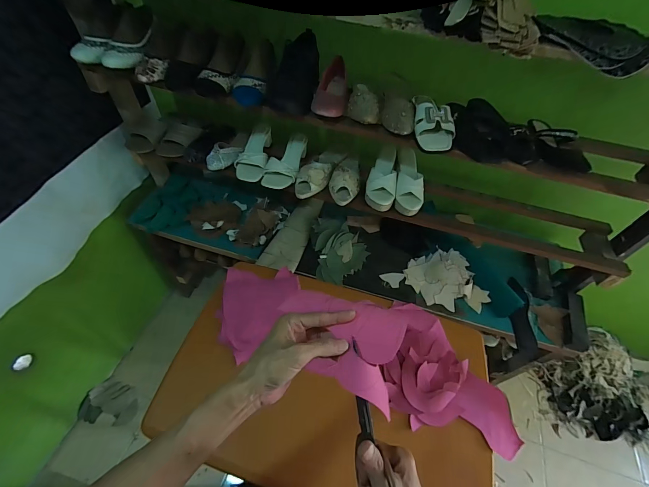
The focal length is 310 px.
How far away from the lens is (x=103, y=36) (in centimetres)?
77.6

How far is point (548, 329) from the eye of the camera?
0.958 metres

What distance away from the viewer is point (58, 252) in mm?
928

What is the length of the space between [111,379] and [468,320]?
1.426 meters

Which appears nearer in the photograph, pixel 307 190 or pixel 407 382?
pixel 407 382

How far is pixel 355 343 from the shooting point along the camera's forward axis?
388 millimetres

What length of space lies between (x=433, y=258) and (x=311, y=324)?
74.7cm

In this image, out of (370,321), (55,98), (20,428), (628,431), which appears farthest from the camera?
(628,431)

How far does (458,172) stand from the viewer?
3.380ft

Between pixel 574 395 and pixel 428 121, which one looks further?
pixel 574 395

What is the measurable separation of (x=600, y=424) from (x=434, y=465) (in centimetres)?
117.6

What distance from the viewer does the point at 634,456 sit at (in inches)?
49.00

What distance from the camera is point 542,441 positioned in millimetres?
1276

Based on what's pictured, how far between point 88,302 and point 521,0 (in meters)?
1.448

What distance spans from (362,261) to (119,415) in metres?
1.168

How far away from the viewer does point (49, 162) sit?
2.666 ft

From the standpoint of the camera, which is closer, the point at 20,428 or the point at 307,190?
the point at 307,190

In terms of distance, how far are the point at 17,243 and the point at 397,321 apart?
0.999 m

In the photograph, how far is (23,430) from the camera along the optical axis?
103.4cm

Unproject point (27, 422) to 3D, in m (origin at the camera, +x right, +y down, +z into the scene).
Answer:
(-1.004, 0.604, 1.035)

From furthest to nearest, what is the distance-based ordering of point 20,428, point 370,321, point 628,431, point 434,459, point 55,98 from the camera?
point 628,431 → point 20,428 → point 55,98 → point 434,459 → point 370,321

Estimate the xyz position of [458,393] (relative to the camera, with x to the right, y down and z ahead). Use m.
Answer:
(0.315, 0.354, 0.722)

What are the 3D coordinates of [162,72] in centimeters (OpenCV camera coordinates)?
(-37.9, -40.1, 71.8)
